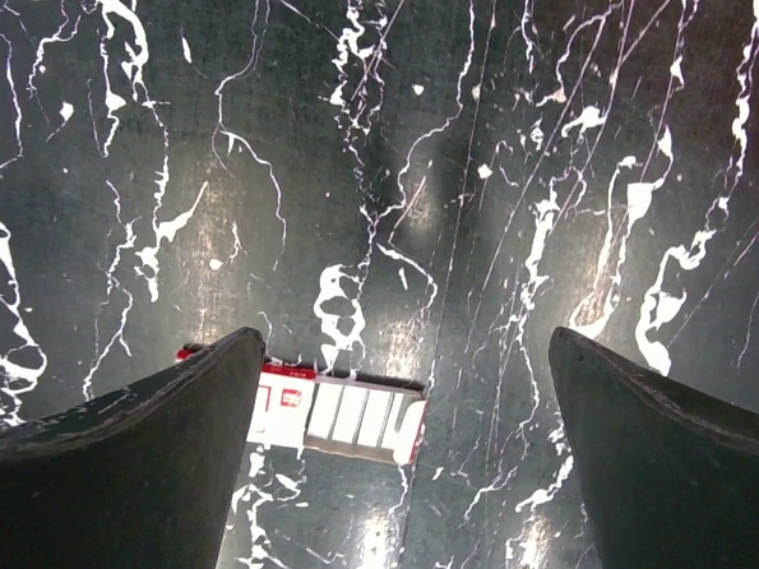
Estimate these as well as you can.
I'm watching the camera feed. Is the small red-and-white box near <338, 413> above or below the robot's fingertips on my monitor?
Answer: The small red-and-white box near <338, 413> appears below the robot's fingertips in the frame.
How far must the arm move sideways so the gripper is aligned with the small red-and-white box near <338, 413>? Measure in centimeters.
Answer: 3.6 cm left, approximately.
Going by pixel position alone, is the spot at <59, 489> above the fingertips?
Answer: No.
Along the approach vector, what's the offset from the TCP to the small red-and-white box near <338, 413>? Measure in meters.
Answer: Looks like 0.032 m.
